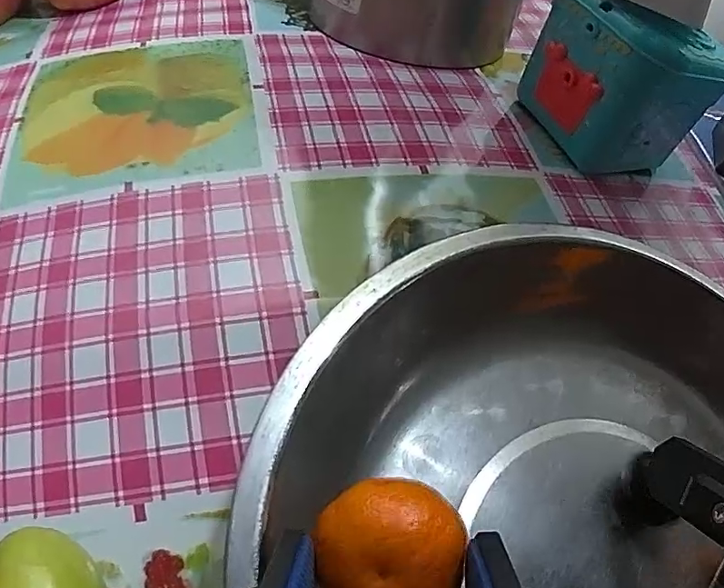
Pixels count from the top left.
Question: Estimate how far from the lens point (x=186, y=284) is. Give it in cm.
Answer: 18.4 centimeters.

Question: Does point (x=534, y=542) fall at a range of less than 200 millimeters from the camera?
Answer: Yes.

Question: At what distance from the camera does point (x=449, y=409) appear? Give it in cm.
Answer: 17.1 centimeters.

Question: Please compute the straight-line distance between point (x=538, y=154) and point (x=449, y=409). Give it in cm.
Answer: 14.9 centimeters.

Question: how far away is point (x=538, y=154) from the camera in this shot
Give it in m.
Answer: 0.259 meters.

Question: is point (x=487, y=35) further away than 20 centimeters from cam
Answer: Yes.

